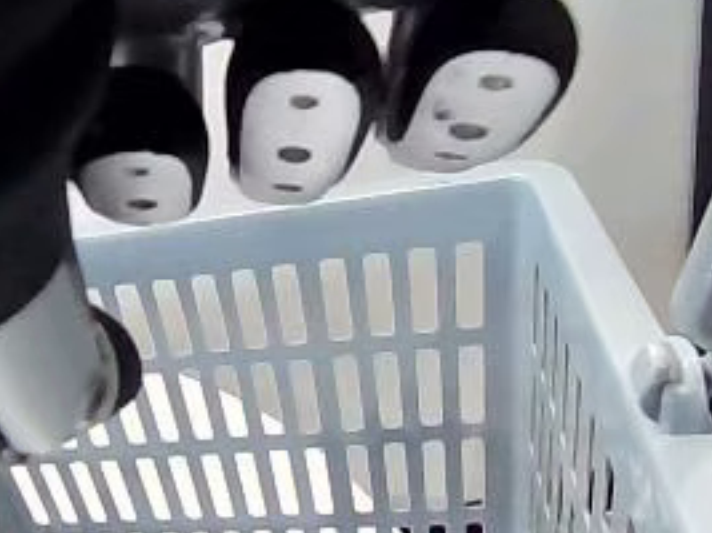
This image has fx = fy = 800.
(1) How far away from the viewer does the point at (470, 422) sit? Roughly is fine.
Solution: 33 cm
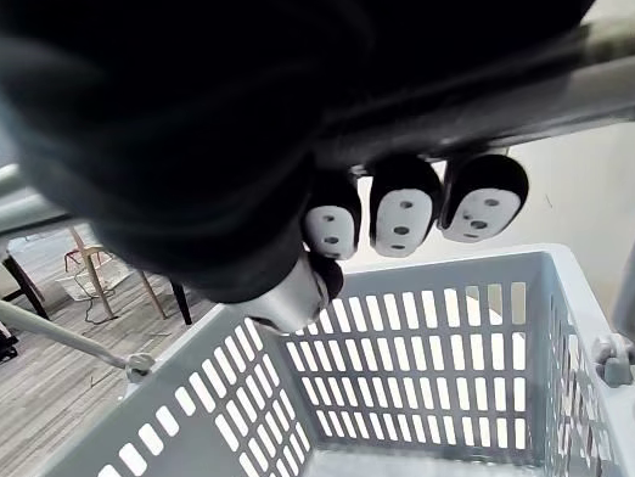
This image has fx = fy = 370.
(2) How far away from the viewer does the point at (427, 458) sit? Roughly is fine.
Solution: 33 cm
